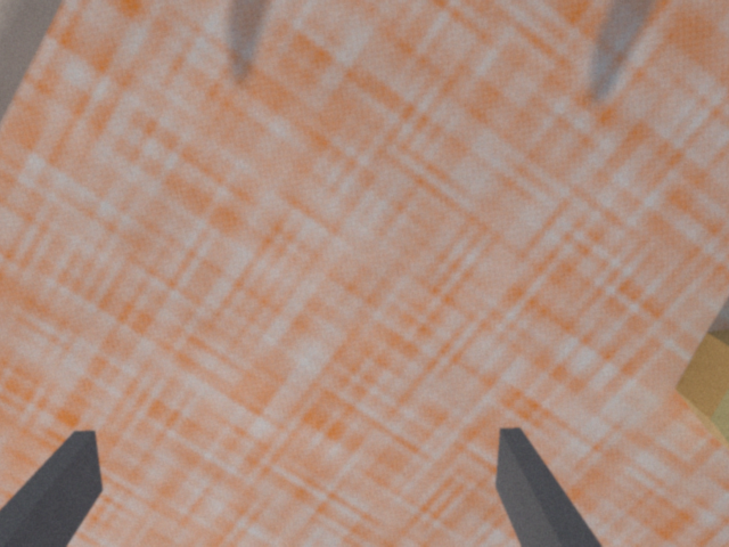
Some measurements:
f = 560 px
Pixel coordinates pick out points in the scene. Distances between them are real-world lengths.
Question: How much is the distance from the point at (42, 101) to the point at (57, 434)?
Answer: 12 centimetres

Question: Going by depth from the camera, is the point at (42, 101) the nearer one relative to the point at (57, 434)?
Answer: yes

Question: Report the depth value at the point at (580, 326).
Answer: 19 centimetres

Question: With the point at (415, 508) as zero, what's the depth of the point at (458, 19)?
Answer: -5 centimetres

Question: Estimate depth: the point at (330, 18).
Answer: 16 centimetres

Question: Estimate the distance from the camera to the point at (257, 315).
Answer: 19 centimetres

